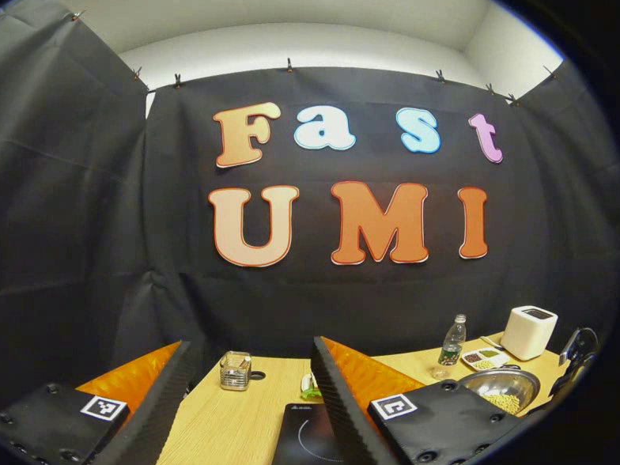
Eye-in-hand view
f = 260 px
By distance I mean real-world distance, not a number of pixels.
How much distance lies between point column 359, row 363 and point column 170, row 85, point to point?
roughly 134.5 cm
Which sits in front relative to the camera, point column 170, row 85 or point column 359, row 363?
point column 359, row 363
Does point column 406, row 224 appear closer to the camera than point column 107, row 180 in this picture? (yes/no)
no
